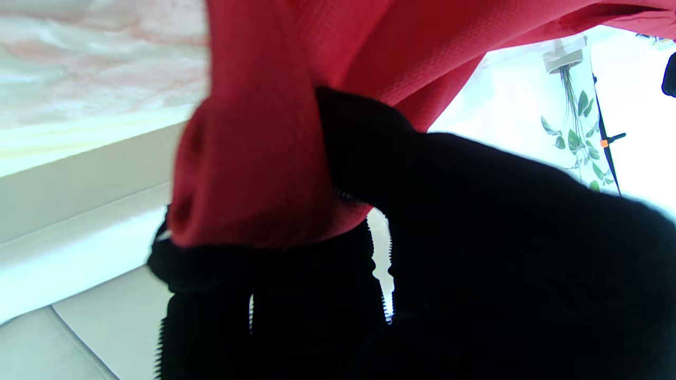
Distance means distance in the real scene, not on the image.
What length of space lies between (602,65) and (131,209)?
139.0cm

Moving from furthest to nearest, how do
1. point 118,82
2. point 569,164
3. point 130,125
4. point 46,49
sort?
1. point 569,164
2. point 130,125
3. point 118,82
4. point 46,49

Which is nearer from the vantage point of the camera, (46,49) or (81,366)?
(46,49)

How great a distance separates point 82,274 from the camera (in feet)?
0.961

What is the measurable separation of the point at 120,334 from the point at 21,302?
0.089m

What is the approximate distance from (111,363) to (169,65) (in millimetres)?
297

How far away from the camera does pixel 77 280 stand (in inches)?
11.39

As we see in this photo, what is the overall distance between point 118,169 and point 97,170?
0.061 ft

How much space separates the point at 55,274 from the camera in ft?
0.925

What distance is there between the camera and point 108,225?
308 mm

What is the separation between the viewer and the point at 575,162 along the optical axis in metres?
0.885

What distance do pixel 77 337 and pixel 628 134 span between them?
1483mm

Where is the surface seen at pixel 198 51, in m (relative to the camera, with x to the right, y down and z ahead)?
(-0.119, -0.116, 0.242)

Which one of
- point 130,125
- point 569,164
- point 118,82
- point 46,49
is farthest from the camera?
point 569,164

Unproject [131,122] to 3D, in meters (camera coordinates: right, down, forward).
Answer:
(-0.246, -0.079, 0.337)

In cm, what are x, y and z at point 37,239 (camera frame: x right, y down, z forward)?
(-29.5, 4.9, 27.6)

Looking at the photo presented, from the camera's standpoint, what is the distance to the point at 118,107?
0.303 meters

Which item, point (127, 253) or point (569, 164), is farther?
point (569, 164)

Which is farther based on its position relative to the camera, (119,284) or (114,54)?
(119,284)

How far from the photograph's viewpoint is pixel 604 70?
981 millimetres

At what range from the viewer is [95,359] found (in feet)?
0.917

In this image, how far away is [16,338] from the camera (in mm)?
255

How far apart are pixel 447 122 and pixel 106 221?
0.619 meters
